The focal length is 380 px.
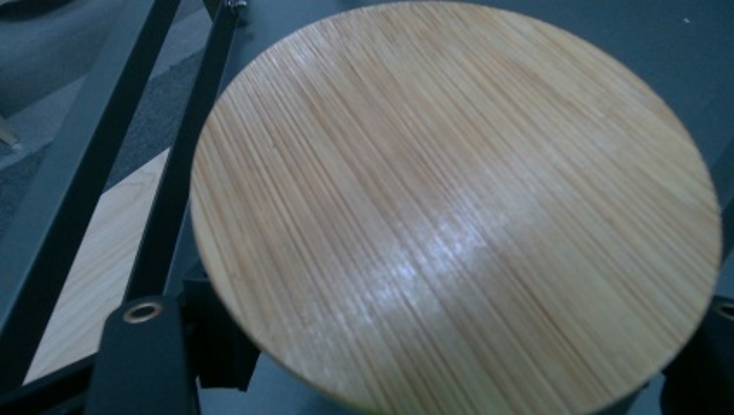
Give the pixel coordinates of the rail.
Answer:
(187, 147)

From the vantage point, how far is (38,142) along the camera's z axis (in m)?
1.043

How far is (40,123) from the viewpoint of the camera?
1.082 metres

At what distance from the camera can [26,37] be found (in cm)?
129.2

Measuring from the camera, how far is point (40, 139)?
105.1 cm

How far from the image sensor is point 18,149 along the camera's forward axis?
1.034m

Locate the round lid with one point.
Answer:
[450,208]

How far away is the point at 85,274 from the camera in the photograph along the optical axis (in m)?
0.276

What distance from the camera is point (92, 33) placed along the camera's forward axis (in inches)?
50.88

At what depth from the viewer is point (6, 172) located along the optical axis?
99.3 cm
